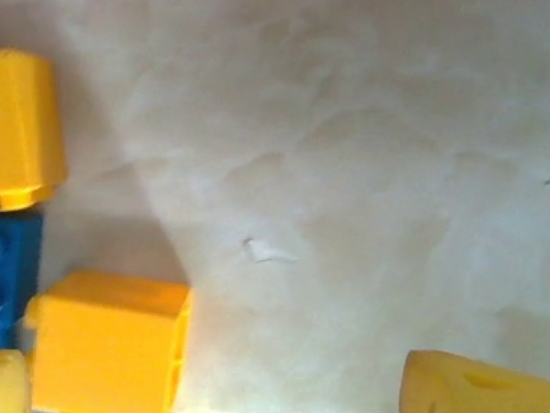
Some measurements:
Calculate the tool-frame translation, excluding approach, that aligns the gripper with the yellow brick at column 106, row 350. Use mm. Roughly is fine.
29mm left, then 43mm down

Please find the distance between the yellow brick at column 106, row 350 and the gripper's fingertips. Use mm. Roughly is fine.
73mm

